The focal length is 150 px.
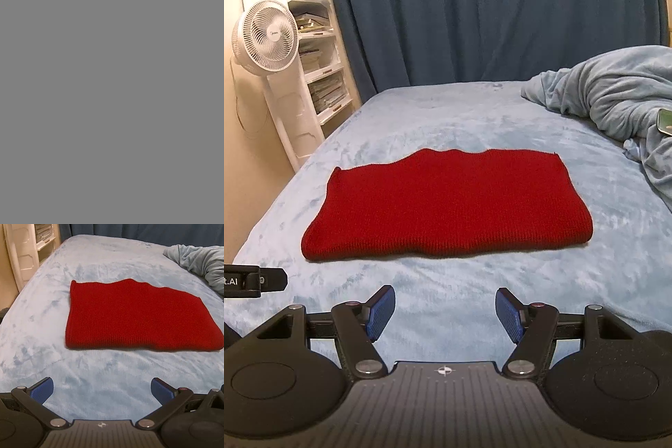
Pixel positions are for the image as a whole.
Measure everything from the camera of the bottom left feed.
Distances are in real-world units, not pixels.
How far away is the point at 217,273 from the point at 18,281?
1273 mm

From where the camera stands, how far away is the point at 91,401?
277 millimetres

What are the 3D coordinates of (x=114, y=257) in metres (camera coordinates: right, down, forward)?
(0.020, -0.476, 0.822)

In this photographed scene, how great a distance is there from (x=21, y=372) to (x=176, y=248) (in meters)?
1.218

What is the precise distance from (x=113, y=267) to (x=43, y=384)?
2.355 feet

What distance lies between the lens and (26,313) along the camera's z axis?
418mm

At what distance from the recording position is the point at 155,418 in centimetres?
6.2

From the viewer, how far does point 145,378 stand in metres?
0.327

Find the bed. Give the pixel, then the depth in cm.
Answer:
(99,369), 32.4 cm

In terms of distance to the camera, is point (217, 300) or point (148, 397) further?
point (217, 300)

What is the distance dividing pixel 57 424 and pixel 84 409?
0.234 metres

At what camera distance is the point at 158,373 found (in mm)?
341

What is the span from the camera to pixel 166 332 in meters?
0.406

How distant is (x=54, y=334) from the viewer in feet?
1.226

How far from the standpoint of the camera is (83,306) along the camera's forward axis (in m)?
0.418

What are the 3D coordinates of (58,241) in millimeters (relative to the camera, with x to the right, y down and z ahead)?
(-519, -952, 1222)

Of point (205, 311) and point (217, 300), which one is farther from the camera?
point (217, 300)

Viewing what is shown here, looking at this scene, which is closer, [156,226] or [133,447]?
[133,447]
